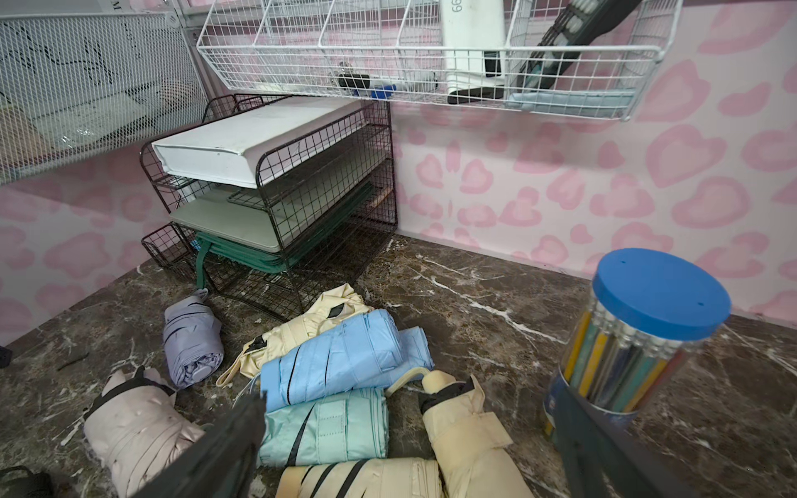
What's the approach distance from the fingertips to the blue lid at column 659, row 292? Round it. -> Estimated 9 cm.
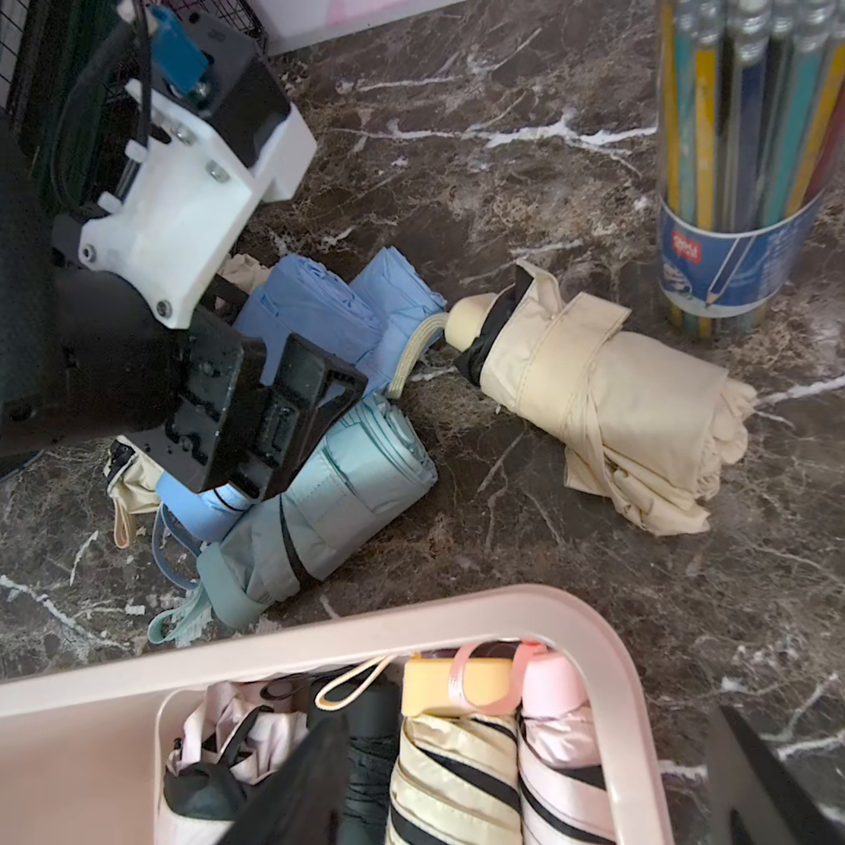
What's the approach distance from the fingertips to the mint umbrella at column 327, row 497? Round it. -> Estimated 19 cm.
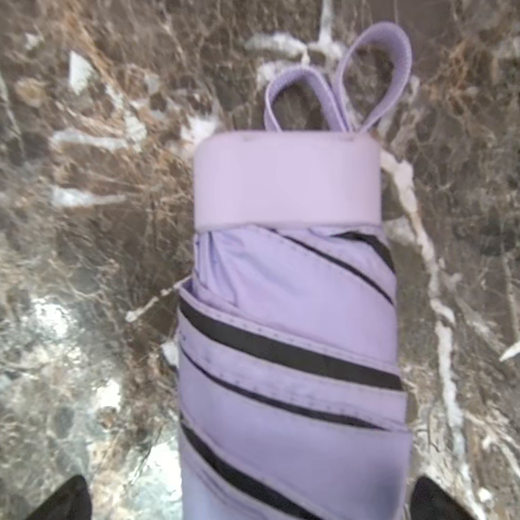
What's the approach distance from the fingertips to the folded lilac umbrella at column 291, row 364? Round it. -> Estimated 1 cm.
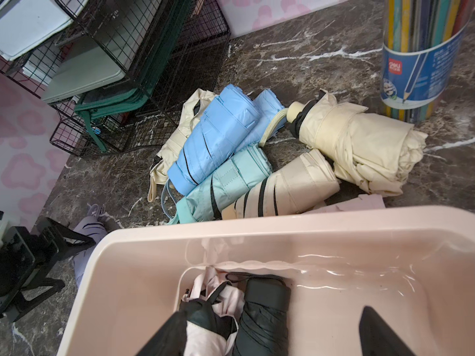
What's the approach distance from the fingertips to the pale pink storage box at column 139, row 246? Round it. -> Estimated 10 cm.
